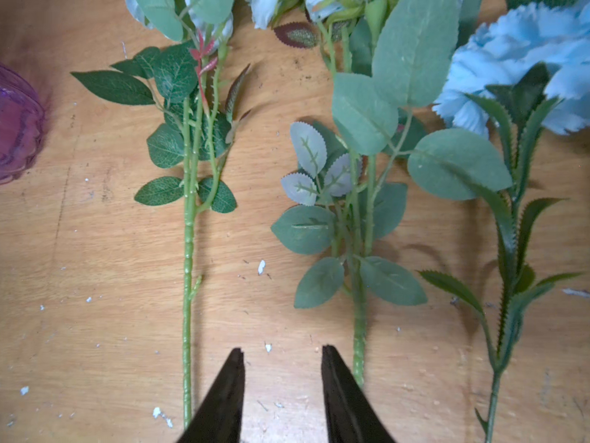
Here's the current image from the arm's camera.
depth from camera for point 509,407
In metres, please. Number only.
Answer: 0.127
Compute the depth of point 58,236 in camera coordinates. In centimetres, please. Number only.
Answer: 18.8
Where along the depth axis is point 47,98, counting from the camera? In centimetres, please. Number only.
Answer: 21.2
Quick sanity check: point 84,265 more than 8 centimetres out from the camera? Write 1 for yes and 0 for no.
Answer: 1
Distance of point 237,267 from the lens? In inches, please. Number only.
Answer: 6.3
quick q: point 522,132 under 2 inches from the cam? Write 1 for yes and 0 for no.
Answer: 0
